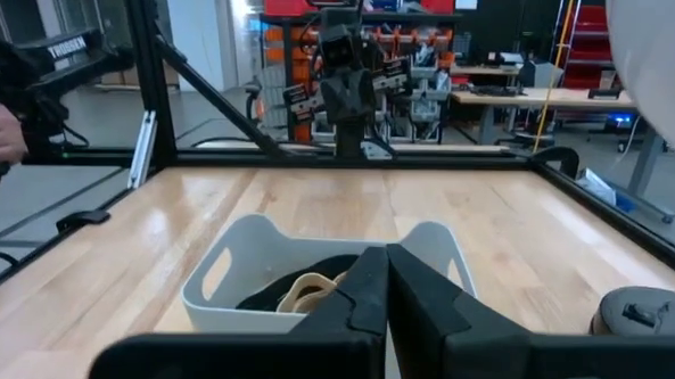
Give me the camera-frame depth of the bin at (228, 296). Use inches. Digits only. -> 12.3
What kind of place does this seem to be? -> A robotics lab or workshop
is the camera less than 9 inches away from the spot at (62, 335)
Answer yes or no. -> no
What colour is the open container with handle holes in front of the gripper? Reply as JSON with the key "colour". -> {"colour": "light grey"}
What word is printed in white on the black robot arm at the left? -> TROSSEN
